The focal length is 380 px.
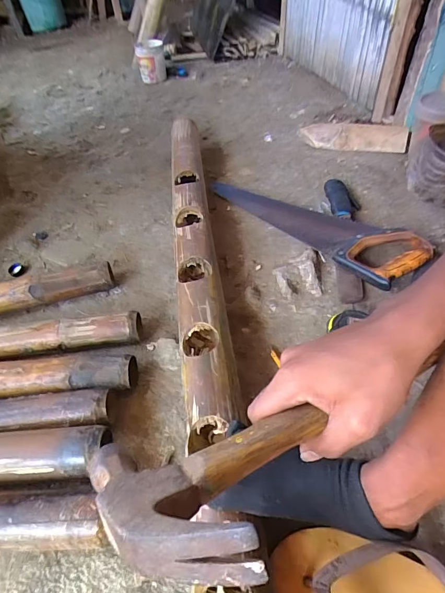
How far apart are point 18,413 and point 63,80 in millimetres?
1796

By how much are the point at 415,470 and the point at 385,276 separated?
0.409m

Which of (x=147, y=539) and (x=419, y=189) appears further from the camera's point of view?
(x=419, y=189)

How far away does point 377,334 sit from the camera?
0.257m

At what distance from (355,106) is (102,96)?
100.0 centimetres

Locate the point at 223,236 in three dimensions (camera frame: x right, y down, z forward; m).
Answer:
(0.003, -0.131, 0.827)

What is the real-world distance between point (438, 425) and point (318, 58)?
154.8cm

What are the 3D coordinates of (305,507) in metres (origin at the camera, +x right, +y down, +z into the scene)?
(0.083, 0.211, 0.380)

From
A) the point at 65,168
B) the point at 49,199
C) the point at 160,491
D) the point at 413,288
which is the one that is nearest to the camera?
the point at 160,491

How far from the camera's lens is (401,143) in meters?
1.010

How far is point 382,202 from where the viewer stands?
891 mm

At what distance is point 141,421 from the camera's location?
0.554 metres

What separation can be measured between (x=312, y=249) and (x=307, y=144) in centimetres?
47.8

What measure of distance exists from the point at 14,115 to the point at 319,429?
1.660 m

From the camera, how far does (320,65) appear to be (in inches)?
56.53

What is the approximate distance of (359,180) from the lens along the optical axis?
95.4 centimetres

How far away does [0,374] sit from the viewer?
56.3 cm

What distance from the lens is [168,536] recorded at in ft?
0.589

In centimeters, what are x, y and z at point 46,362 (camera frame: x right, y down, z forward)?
(-26.2, 9.8, 56.7)

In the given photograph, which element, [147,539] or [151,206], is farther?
[151,206]

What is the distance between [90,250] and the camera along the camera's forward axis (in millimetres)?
839

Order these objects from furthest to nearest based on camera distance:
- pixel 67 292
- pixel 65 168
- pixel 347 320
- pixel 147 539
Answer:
1. pixel 65 168
2. pixel 67 292
3. pixel 347 320
4. pixel 147 539

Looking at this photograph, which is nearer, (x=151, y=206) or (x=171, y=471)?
(x=171, y=471)
